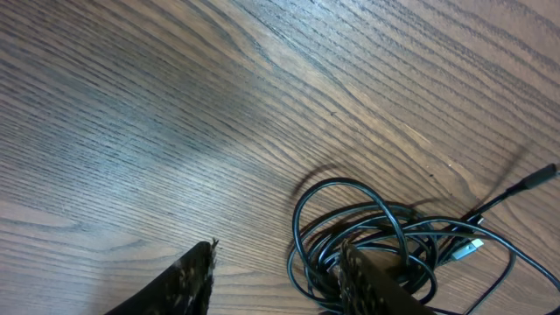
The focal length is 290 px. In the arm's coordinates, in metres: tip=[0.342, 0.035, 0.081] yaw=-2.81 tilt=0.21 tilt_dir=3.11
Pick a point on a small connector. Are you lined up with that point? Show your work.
Small connector: pixel (469, 248)
Where the gripper would land: (250, 138)
Error right in the image ~ 0.200 m
Error up in the image ~ -0.128 m
Image right, in the arm's axes = (cos(yaw), sin(yaw)) = (cos(-2.81), sin(-2.81)) = (-0.946, -0.326)
Image up, in the arm's axes = (-sin(yaw), cos(yaw)) = (0.326, -0.946)
Move = error right * image right + error up * image up = 0.200 * (-0.946, -0.326) + (-0.128) * (0.326, -0.946) = (-0.231, 0.056) m
Target = tip + move = (0.342, 0.035) + (-0.231, 0.056) = (0.111, 0.091) m
Length of the move = sqrt((-0.231)**2 + 0.056**2) = 0.238 m
Lined up (within 0.02 m)? 0.238 >= 0.02, so no
